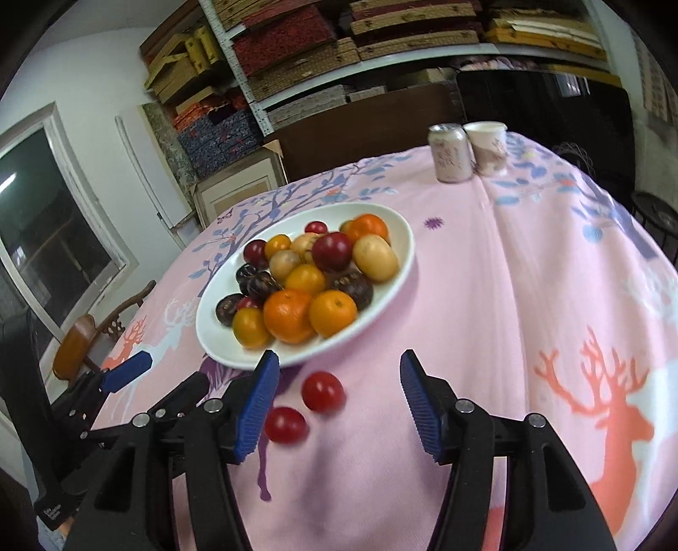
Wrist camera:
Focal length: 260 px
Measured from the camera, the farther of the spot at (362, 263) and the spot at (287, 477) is the spot at (362, 263).
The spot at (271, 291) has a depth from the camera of 24 cm.
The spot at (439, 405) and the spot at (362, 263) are 16 cm apart.
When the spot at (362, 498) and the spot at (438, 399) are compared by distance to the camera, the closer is the spot at (438, 399).
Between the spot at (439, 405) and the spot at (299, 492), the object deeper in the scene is the spot at (299, 492).
